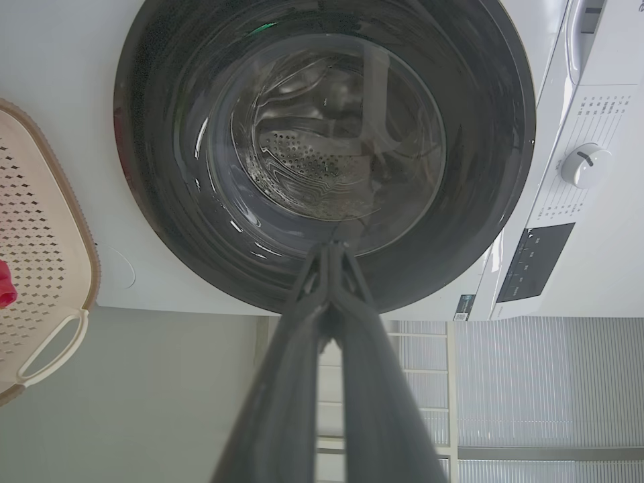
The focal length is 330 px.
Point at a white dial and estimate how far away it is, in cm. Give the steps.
Position in the image: (587, 163)
Opposite edges: (575, 186), (597, 145)
Apparent size = √((597 - 575)² + (186 - 145)²) = 47 px
Actual size ≈ 5.6 cm
Distance = focal length × actual size / apparent size = 330 × 5.6 / 47 = 39.3 cm
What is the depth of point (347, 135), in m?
0.454
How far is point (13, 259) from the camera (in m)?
0.456
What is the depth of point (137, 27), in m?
0.331
